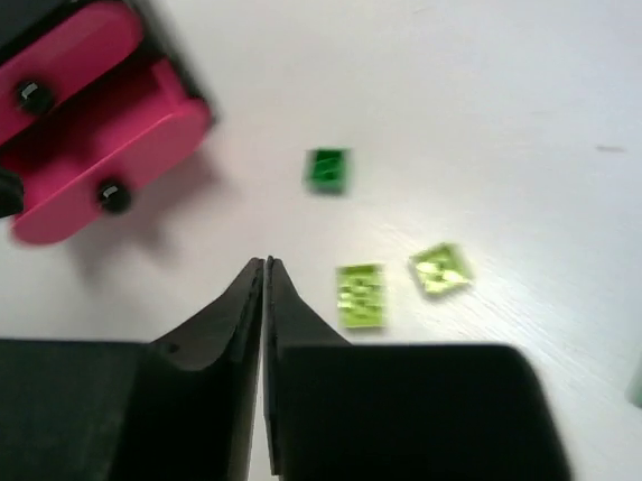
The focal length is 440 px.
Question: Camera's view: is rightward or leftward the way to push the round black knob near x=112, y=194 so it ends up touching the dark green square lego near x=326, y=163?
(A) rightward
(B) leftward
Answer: A

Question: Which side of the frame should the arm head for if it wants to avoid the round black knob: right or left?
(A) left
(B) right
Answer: B

